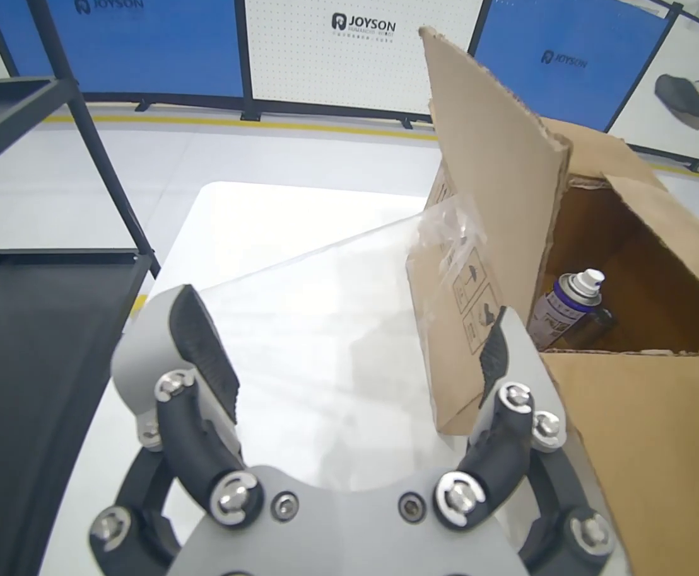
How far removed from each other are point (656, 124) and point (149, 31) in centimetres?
401.3

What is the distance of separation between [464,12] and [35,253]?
2.528 metres

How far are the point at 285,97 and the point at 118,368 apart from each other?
8.308ft

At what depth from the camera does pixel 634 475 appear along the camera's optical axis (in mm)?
121

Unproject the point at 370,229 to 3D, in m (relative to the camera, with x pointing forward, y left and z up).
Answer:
(0.482, -0.034, 0.092)

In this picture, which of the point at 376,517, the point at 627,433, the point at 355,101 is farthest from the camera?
the point at 355,101

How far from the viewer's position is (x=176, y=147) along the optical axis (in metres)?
1.853

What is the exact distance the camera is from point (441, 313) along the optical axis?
0.298m

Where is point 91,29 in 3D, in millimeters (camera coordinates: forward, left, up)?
(1730, 1614, 1613)

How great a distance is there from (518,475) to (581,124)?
337.9 centimetres

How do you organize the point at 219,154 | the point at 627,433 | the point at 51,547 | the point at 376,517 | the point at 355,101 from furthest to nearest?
1. the point at 355,101
2. the point at 219,154
3. the point at 51,547
4. the point at 627,433
5. the point at 376,517

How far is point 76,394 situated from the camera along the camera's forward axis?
0.461 m

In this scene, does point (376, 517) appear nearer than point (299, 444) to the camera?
Yes

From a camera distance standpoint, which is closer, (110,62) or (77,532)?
(77,532)

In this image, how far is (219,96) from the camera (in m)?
2.110

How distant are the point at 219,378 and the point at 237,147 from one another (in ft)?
7.071

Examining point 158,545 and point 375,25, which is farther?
point 375,25

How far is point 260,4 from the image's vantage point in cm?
175.9

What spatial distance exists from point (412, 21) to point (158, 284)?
2365 millimetres

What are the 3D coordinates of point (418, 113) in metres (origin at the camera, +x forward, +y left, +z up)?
(2.307, -0.529, 1.342)

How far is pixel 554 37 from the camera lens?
6.425 ft

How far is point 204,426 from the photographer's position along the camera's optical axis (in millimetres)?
73

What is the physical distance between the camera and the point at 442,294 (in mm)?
298
